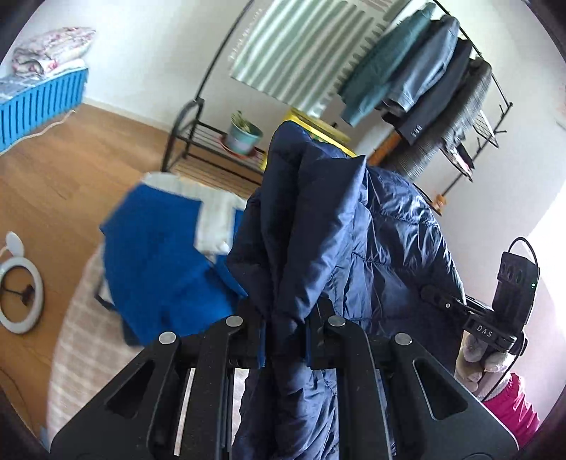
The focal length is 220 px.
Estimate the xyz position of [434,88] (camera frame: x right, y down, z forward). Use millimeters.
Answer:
(536, -486, 519)

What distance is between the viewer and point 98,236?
1.820ft

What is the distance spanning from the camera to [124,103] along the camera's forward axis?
987 mm

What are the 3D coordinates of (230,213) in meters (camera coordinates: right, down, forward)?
(-0.073, -0.017, 0.299)

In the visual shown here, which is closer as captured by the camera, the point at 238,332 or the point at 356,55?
the point at 238,332

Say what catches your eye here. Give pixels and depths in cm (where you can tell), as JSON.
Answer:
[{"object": "navy quilted puffer jacket", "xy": [339, 230], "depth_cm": 8.5}, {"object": "ring light", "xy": [17, 283]}, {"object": "blue crate", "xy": [35, 103]}, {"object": "plant pot", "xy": [244, 136], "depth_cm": 82.2}, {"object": "clothes rack", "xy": [202, 82]}, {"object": "bright blue garment", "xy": [155, 247], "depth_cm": 22.3}]

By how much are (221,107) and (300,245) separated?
117.7 centimetres

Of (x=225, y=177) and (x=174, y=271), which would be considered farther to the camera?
(x=225, y=177)

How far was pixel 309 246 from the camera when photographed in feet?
0.283

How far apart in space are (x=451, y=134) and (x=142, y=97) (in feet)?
5.399

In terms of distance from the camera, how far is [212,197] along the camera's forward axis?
0.310 m

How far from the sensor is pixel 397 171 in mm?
793

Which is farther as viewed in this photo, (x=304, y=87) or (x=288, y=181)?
(x=304, y=87)

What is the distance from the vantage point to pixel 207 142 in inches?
37.82

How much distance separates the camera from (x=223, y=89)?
37.49 inches

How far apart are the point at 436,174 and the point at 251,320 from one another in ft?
5.862

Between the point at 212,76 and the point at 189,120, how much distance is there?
0.850ft

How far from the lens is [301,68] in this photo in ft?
2.231
